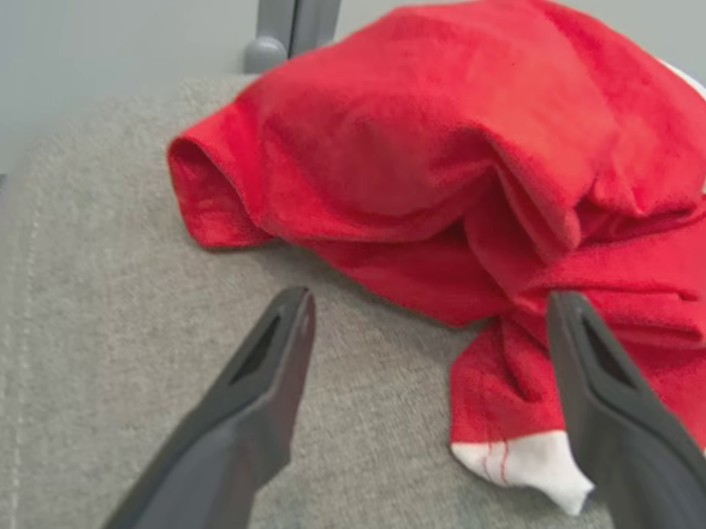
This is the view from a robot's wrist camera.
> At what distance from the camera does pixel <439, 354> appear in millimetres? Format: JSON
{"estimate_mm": 182}
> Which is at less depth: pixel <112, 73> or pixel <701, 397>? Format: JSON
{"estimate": "pixel <701, 397>"}
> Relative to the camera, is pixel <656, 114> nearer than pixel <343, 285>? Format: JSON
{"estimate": true}
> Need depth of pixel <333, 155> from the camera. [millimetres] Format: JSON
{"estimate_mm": 163}
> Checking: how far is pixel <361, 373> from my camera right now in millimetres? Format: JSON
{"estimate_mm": 176}
